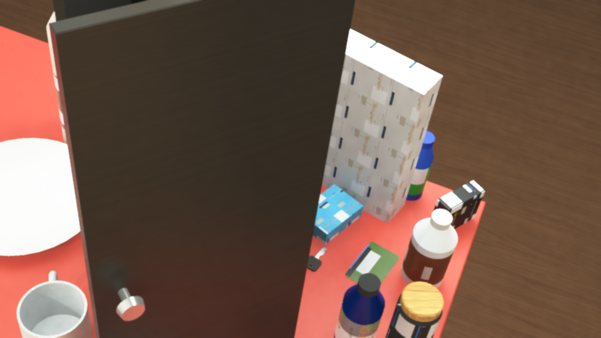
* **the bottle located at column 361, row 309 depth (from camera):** 106 cm
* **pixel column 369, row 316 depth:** 107 cm
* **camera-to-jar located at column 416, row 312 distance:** 106 cm
